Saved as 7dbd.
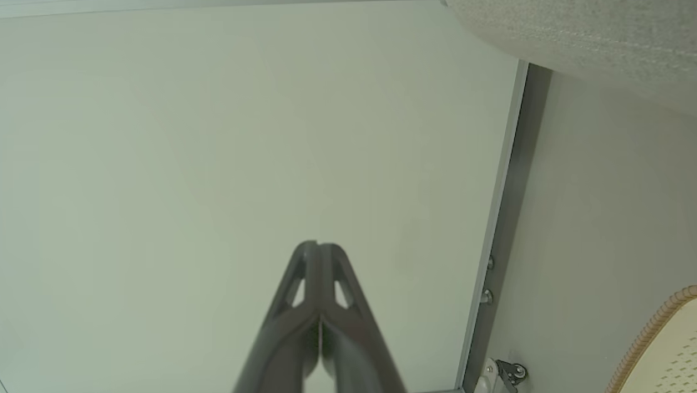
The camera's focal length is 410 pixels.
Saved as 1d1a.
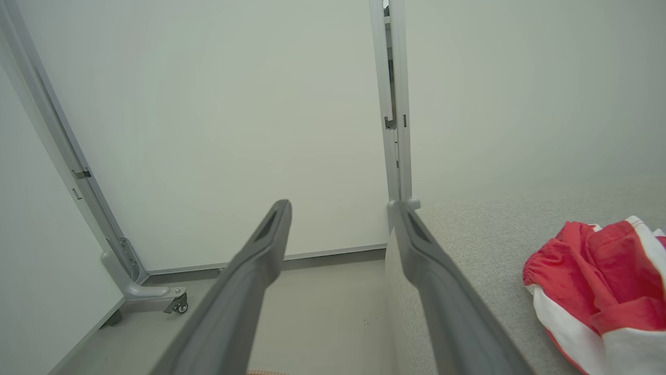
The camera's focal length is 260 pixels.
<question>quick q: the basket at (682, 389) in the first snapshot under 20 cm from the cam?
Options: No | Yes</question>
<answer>No</answer>
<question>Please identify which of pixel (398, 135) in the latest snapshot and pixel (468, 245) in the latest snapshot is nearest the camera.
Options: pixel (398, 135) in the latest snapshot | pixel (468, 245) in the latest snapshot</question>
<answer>pixel (468, 245) in the latest snapshot</answer>
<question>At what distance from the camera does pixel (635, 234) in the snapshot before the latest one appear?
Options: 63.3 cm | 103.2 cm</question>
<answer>63.3 cm</answer>
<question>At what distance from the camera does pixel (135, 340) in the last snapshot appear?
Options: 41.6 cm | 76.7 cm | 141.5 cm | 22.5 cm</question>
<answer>76.7 cm</answer>
